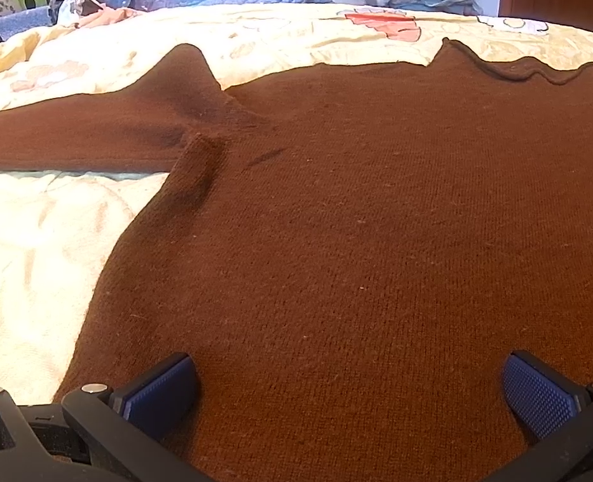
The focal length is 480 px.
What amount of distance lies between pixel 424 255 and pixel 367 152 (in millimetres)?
86

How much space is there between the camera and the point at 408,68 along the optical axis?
14.45 inches

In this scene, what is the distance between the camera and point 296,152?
0.808 feet

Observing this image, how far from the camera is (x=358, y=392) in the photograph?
135mm

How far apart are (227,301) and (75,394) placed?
8.1cm

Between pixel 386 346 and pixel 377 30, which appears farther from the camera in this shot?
pixel 377 30

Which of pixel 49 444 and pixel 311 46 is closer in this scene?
pixel 49 444

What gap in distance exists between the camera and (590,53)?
45.2 centimetres

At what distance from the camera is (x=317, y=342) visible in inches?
5.94

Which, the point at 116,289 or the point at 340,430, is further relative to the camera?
the point at 116,289

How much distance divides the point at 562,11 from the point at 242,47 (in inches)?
89.89

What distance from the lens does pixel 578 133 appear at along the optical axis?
10.59 inches

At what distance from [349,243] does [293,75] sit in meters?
0.201

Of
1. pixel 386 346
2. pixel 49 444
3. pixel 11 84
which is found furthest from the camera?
pixel 11 84

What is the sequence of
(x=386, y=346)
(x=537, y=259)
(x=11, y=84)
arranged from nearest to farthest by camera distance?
(x=386, y=346) < (x=537, y=259) < (x=11, y=84)

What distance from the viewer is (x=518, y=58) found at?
38.1 cm

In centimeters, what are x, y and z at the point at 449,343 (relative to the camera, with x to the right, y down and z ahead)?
(4.9, 3.3, 14.6)

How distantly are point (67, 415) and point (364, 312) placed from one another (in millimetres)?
104

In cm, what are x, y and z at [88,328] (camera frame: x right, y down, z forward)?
(-7.3, 3.0, 15.3)

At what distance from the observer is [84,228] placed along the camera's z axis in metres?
0.214

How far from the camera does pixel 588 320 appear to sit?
14.7cm

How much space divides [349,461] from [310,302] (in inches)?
2.40

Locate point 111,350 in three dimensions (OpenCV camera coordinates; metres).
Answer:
(-0.062, 0.036, 0.147)
